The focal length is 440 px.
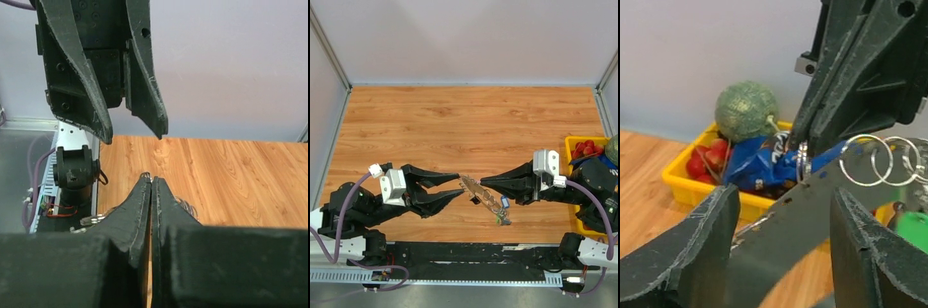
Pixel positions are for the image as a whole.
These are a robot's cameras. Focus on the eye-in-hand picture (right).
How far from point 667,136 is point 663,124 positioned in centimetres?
3.2

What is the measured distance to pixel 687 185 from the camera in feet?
2.360

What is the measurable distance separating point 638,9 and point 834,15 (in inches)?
30.62

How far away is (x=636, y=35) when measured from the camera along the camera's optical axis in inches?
36.23

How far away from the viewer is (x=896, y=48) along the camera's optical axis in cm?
21.7

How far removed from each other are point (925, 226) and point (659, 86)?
2.218 ft

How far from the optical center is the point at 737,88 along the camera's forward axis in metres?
0.798

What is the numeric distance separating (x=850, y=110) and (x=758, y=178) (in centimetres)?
49.5

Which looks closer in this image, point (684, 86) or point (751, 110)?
point (751, 110)

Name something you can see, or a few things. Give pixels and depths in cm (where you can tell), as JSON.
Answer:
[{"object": "green-tagged key", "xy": [917, 230], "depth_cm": 50.5}, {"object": "hoop", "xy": [847, 171]}]

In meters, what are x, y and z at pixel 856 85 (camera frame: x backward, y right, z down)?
(-0.195, 0.037, -0.031)

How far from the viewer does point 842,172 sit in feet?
0.607

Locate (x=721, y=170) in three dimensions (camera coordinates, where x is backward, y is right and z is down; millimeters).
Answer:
(-740, -87, 28)

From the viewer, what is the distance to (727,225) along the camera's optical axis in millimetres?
124

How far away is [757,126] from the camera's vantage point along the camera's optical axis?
78.6 cm

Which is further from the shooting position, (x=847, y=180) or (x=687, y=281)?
(x=847, y=180)

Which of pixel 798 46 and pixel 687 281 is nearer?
pixel 687 281

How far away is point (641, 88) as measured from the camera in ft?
3.253
